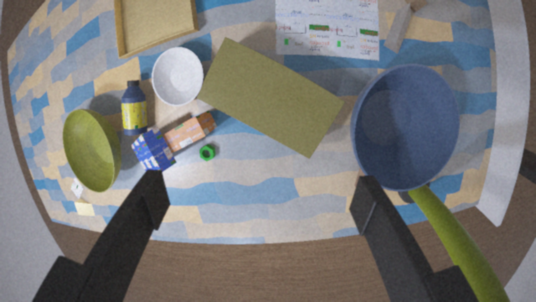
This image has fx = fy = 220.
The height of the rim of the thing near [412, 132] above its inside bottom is 11.1cm.
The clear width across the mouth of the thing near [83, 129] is 22.4cm.
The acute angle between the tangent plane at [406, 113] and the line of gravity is 89 degrees.
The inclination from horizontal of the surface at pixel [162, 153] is 56 degrees.
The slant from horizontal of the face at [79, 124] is 55 degrees.
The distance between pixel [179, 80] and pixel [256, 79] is 19.7cm.
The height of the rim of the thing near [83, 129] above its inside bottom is 8.2cm.
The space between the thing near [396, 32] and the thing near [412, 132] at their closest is 5.1cm.
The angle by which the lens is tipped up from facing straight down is 20 degrees.
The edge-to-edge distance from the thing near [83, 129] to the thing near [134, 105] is 2.9cm.
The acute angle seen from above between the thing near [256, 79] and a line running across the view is 28 degrees.
